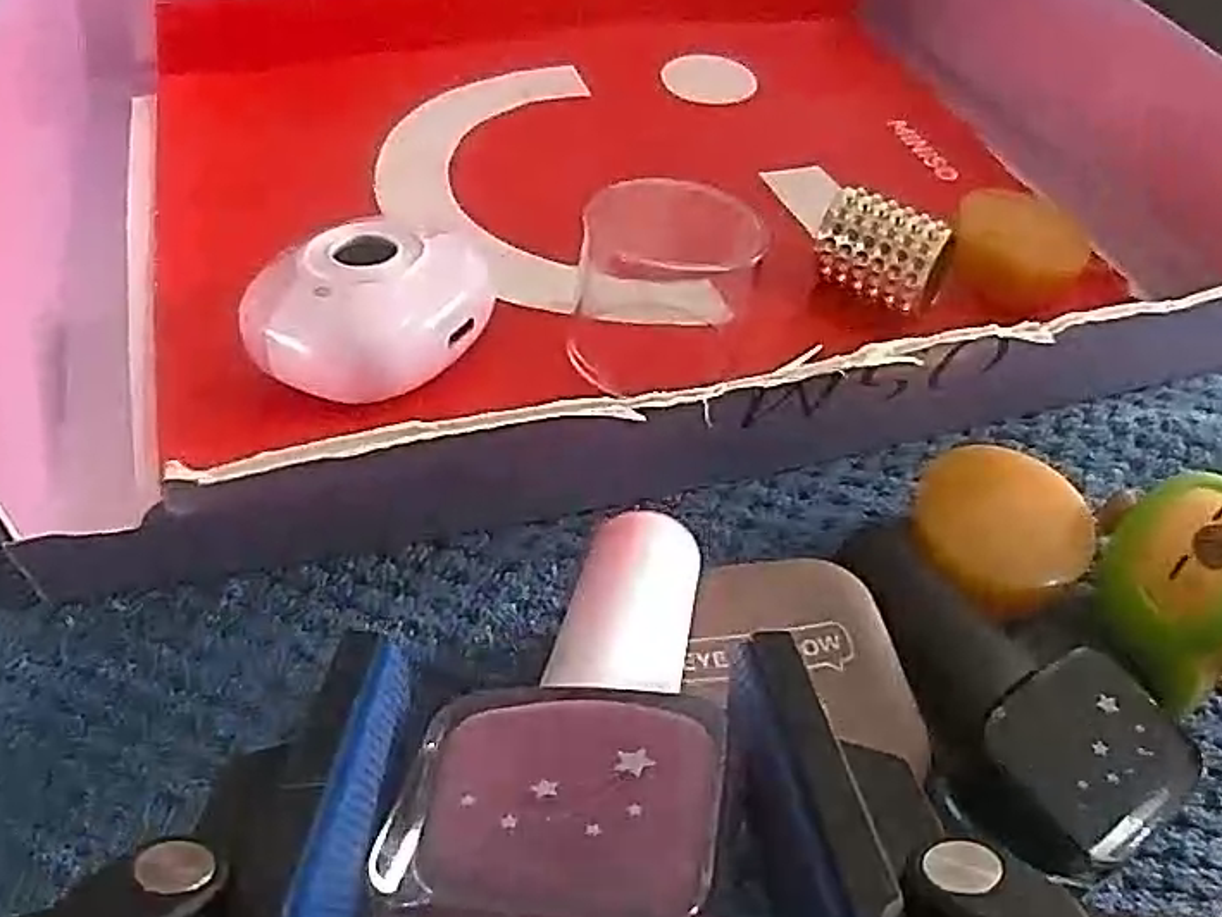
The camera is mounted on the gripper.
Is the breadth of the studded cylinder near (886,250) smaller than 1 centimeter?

Nope

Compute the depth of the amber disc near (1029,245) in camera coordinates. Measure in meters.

0.251 meters

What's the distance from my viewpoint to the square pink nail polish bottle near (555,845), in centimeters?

9.1 centimeters

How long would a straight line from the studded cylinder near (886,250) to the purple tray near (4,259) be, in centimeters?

19.5 centimeters

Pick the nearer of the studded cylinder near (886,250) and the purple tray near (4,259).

The purple tray

